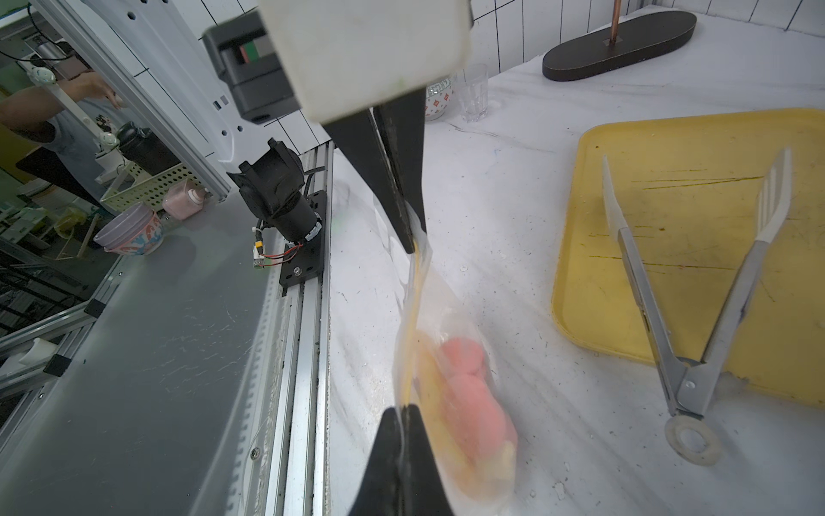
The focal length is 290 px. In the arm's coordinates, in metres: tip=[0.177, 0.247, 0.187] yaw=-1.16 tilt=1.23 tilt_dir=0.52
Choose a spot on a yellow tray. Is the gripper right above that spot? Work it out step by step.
Yellow tray: pixel (697, 147)
Spot straight below the gripper: (402, 423)
Error right in the picture ≈ 0.303 m
Error up in the picture ≈ 0.285 m
Picture right, in the arm's axes = (cos(yaw), sin(yaw)) = (cos(-1.16), sin(-1.16)) = (0.399, -0.917)
Picture up, in the arm's axes = (-sin(yaw), cos(yaw)) = (0.917, 0.399)
Move = error right × picture right + error up × picture up = 0.303 × (0.399, -0.917) + 0.285 × (0.917, 0.399) = (0.382, -0.164) m
Target = tip + move = (0.177, 0.247) + (0.382, -0.164) = (0.559, 0.083) m
Distance to move = √(0.382² + (-0.164)²) = 0.416 m
Lined up (within 0.02 m)? 0.416 ≥ 0.02, so no
